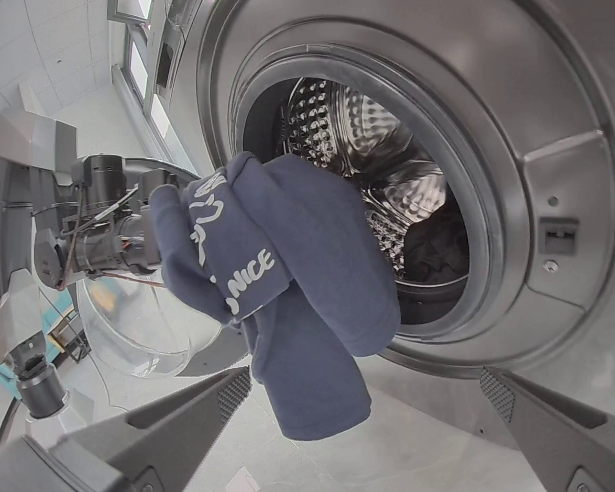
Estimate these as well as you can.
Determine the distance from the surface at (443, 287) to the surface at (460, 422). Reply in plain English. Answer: The distance separating the surface at (443, 287) and the surface at (460, 422) is roughly 29.4 cm.
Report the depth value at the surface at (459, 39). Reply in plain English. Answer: From the lens, the surface at (459, 39) is about 7.9 cm away.
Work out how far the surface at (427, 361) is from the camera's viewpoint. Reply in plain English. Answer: The surface at (427, 361) sits 28.0 cm from the camera.
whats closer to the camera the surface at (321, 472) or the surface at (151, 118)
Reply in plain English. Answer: Of the surface at (321, 472) and the surface at (151, 118), the one in front from the camera's view is the surface at (321, 472).
